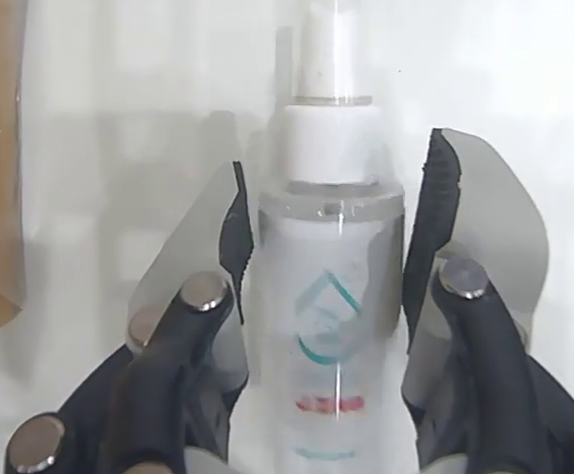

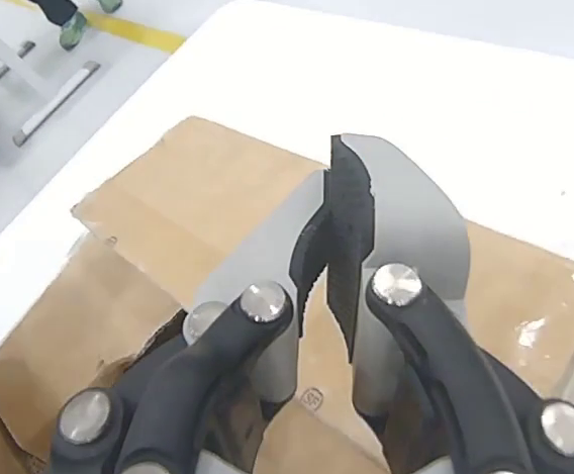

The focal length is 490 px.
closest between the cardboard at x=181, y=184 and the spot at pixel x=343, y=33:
the cardboard at x=181, y=184
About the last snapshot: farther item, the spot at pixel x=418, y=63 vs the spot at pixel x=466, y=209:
the spot at pixel x=418, y=63
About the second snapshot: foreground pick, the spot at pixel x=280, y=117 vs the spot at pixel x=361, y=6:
the spot at pixel x=280, y=117
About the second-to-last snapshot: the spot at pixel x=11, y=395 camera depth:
19.5 cm
